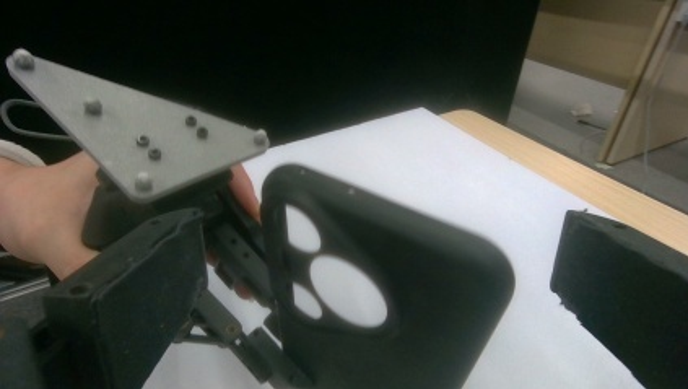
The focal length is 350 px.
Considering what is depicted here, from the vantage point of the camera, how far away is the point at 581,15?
143.6 centimetres

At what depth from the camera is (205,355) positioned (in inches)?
10.47

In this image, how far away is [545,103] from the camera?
2086 millimetres

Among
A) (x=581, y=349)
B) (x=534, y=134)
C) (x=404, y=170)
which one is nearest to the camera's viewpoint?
(x=581, y=349)

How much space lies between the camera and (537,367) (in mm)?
245

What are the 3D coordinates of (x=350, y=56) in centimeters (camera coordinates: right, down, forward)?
(1.8, -38.9, 99.5)

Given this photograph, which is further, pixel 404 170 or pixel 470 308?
pixel 404 170

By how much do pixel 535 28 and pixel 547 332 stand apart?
177.1 centimetres

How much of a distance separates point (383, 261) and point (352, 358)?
0.196 ft

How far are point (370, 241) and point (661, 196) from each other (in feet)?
5.764

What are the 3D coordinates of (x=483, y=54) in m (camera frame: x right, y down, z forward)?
(0.494, -0.494, 1.244)

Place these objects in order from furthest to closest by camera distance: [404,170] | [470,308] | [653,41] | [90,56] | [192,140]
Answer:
[653,41], [90,56], [404,170], [192,140], [470,308]

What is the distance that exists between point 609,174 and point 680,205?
0.834 feet

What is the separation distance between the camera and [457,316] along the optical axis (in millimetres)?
94

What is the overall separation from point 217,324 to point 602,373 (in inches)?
10.04

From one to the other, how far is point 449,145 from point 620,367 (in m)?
0.319

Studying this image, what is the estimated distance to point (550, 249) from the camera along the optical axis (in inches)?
13.12

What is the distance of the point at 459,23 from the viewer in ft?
3.748

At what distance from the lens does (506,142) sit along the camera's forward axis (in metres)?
0.529

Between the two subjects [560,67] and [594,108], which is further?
[594,108]

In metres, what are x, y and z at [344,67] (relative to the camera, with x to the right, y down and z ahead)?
(0.000, -0.359, 1.000)

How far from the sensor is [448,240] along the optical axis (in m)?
0.088

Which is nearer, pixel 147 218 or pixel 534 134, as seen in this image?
pixel 147 218
